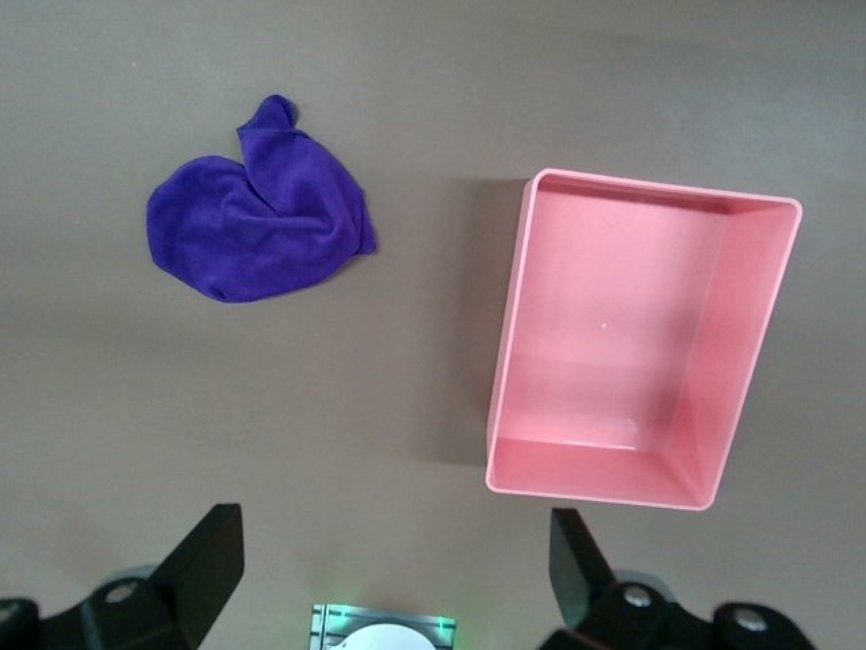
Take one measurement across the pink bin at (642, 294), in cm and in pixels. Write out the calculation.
Actual span ≈ 24.8 cm
Edge pixels: (503, 323), (755, 362)
Apparent span = √((755 − 503)² + (362 − 323)²) = 255 px
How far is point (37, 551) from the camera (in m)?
0.683
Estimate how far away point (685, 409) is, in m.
0.606
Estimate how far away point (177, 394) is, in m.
0.619
